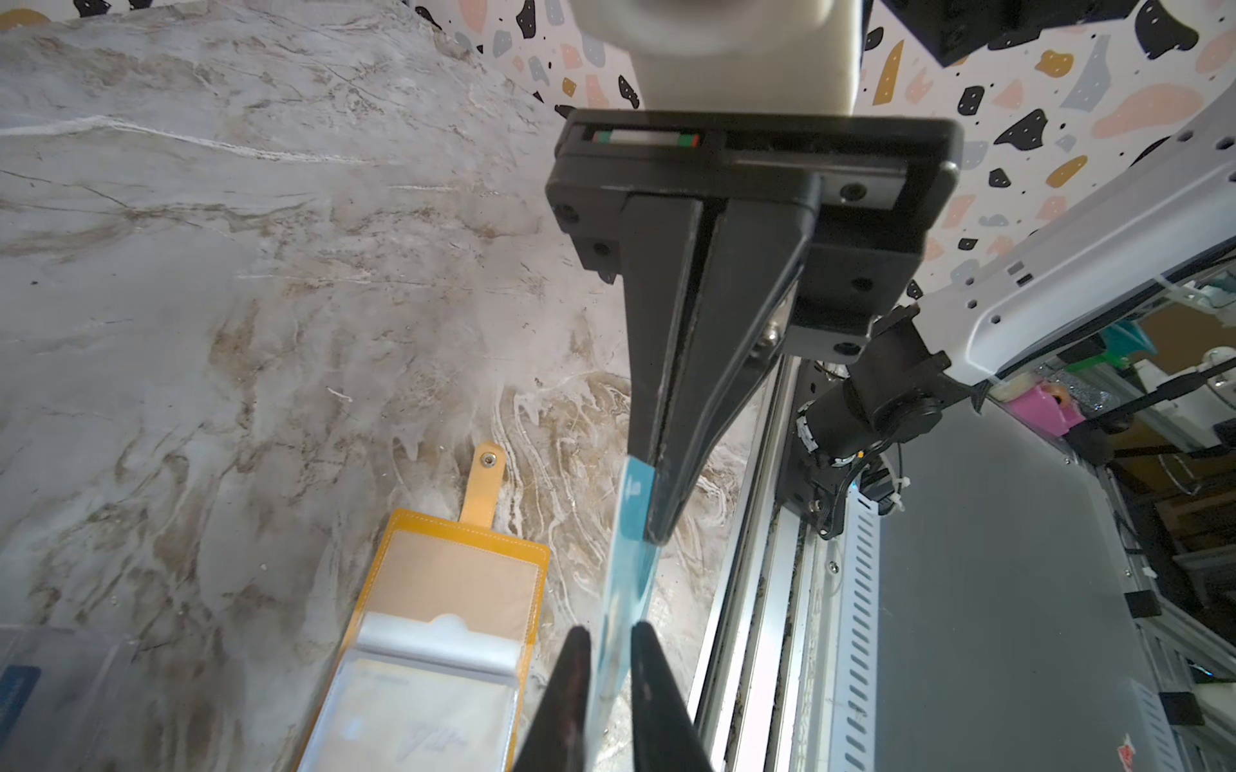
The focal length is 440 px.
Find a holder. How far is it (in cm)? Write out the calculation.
Location: (461, 574)
Opposite edges: (360, 595), (532, 655)
Apparent span = √((532 − 360)² + (655 − 595)²) = 182 px
True span ≈ 10.5 cm
Distance from the camera = focal length × true span ÷ apparent span = 440 × 10.5 ÷ 182 = 25.4 cm
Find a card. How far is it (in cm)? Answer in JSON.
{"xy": [631, 534], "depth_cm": 10.4}
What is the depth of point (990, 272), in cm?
31.4
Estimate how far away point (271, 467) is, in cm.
26.8
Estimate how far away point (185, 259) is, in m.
0.31
